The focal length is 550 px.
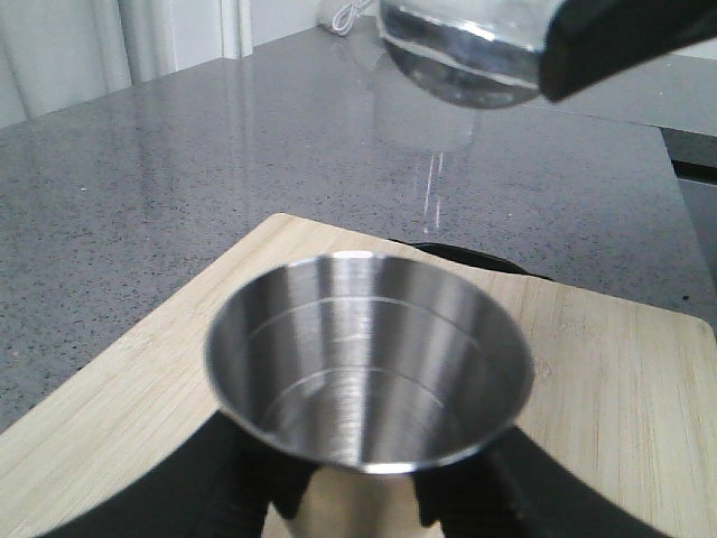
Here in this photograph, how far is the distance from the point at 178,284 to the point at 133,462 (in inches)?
5.71

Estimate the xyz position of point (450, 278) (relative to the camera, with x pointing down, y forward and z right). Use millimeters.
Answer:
(7, 119, 20)

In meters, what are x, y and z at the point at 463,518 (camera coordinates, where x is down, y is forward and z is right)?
(0.042, 0.086, 0.016)

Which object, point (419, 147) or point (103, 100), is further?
point (103, 100)

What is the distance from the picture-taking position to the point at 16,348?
0.932 feet

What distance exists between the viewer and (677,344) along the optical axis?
0.294 m

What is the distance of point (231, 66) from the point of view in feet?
2.663

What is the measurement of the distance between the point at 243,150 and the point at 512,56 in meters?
0.468

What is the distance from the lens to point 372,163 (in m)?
0.533

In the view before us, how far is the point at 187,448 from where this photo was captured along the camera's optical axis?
8.2 centimetres

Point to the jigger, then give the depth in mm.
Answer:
(369, 356), 132 mm

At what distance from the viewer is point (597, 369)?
0.273 metres

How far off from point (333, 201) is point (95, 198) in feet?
0.604

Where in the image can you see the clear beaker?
(464,49)

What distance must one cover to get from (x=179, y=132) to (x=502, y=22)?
1.717ft

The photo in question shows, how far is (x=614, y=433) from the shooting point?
239 millimetres

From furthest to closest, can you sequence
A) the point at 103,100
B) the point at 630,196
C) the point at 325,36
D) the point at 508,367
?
the point at 325,36
the point at 103,100
the point at 630,196
the point at 508,367

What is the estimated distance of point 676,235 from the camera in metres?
0.444

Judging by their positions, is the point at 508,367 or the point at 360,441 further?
the point at 360,441
